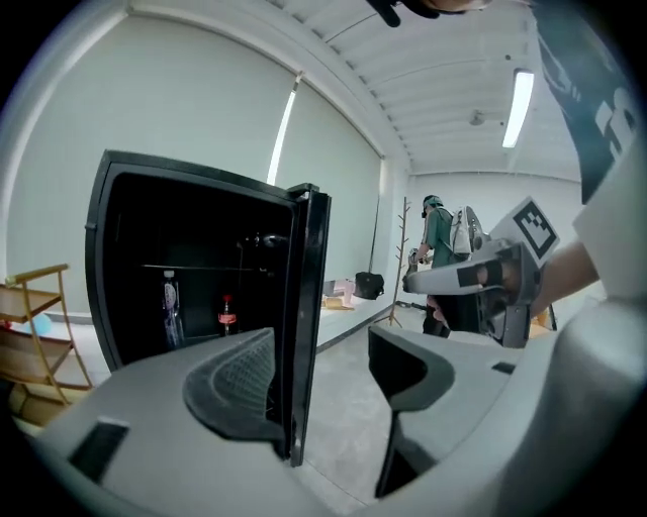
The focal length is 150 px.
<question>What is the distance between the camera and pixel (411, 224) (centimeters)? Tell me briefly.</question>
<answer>The depth is 275 cm.</answer>
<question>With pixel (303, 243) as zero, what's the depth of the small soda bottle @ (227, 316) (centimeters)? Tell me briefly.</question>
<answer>15 cm.</answer>
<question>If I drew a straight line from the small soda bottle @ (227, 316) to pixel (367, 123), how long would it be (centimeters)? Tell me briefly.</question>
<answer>Straight line: 248 cm.</answer>
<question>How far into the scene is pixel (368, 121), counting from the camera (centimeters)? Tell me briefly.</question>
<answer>The camera is 160 cm from pixel (368, 121).</answer>
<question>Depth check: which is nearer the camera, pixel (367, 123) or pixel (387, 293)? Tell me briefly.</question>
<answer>Should be pixel (367, 123).</answer>
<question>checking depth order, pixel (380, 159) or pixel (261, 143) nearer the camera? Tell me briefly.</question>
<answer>Pixel (261, 143) is closer.</answer>
